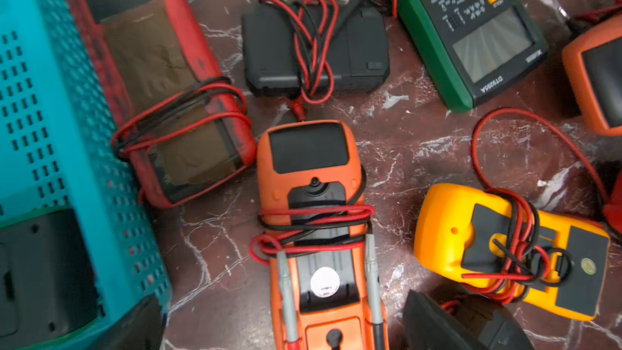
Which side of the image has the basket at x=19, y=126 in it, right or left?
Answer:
Left
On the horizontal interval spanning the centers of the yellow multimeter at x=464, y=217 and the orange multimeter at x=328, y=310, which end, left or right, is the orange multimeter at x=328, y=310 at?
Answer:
Left
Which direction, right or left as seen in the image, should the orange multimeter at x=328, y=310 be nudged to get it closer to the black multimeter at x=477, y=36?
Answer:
Right
